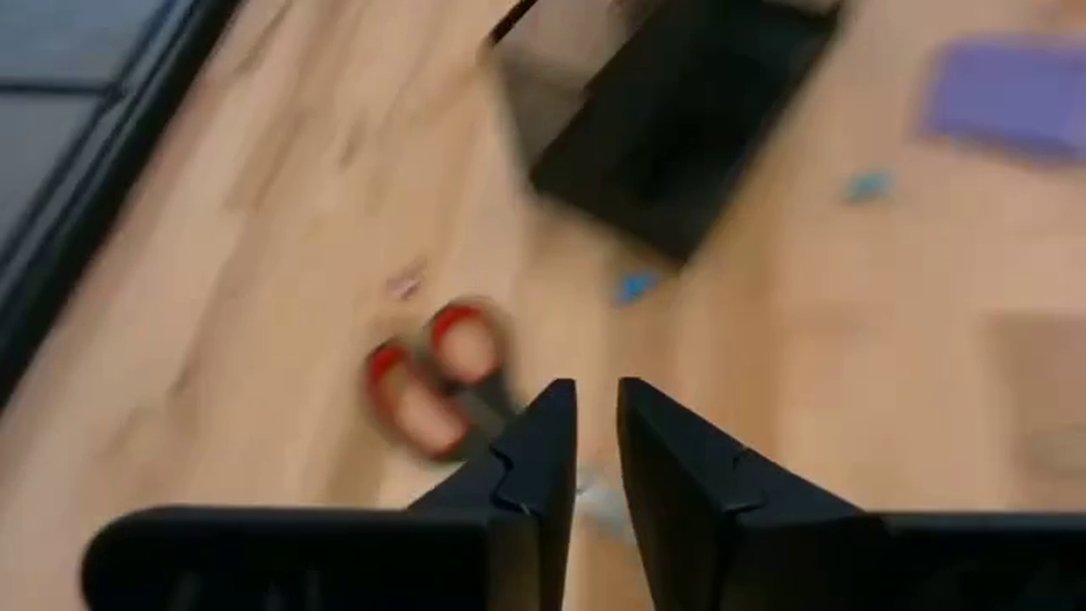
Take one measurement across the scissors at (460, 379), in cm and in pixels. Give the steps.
Real span ≈ 6.8 cm
Edges: (386, 425), (508, 351)
Span in pixels = sqrt((508 - 386)^2 + (425 - 351)^2) = 143 px
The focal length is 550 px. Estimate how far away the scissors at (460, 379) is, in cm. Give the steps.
Distance from the camera = focal length * real span / span in pixels = 550 * 6.8 / 143 = 26.2 cm
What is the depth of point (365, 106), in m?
0.360
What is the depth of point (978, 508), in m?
0.216
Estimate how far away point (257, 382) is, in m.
0.284
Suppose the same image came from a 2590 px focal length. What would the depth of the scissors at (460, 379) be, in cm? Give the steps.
Distance from the camera = focal length * real span / span in pixels = 2590 * 6.8 / 143 = 123.2 cm
